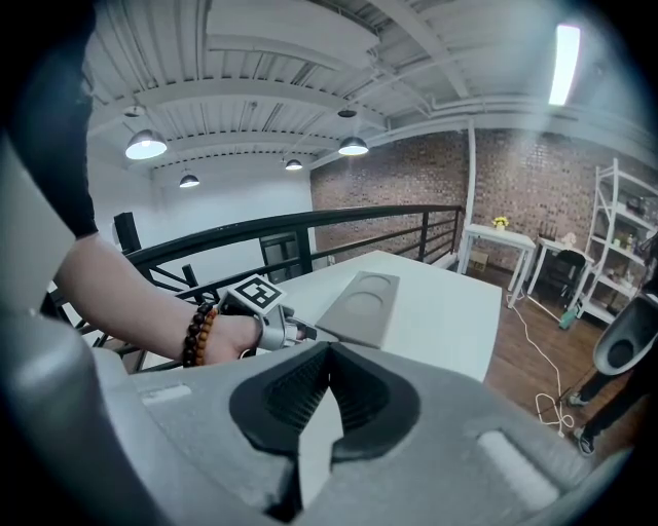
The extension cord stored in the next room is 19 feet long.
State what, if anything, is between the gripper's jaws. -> The jaws don't appear to be holding any object, and a pale surface shows through the gap between them.
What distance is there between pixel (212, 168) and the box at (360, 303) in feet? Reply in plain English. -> Around 18.1 feet.
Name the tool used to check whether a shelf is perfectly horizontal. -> A spirit level
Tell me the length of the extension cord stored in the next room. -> The extension cord stored in the next room is 19 feet long.
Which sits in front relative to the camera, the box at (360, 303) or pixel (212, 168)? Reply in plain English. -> It's the box at (360, 303).
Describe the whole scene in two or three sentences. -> A wrist-level fisheye view shows a gripper with dark jaws in front of a white table, with a person's arm wearing beaded bracelets reaching in from the left. A grey rectangular object with round recesses lies on the table. Behind it are a black railing, a brick wall, white shelves and hanging lamps under a white ceiling.
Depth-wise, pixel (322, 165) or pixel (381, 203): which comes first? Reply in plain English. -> Pixel (381, 203) sits closer.
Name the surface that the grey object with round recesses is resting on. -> A white tabletop
